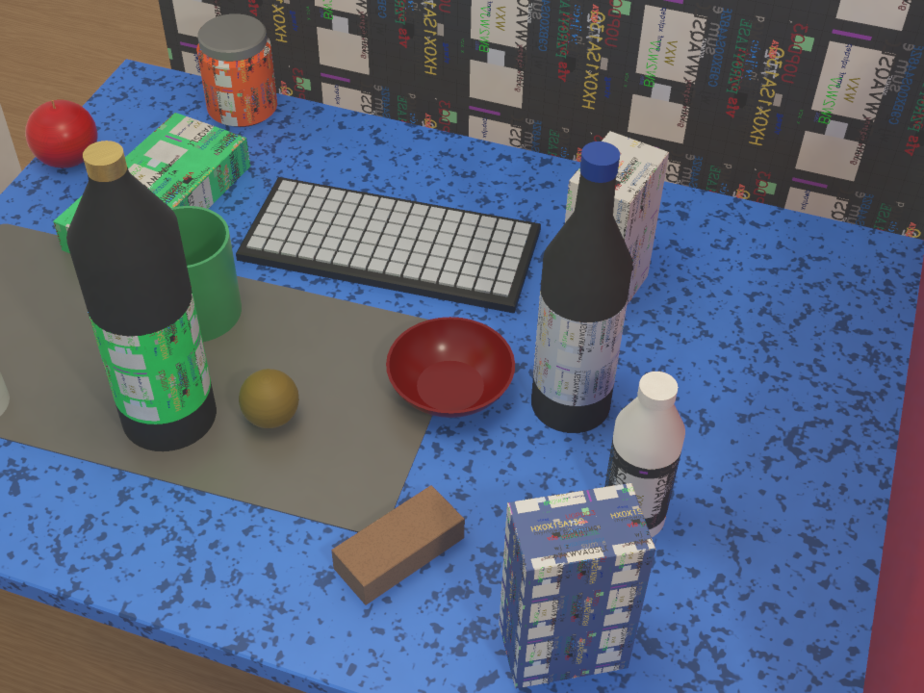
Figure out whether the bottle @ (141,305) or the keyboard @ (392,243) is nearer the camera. the bottle
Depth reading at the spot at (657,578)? 1.051 m
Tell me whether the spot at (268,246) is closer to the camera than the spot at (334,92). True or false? true
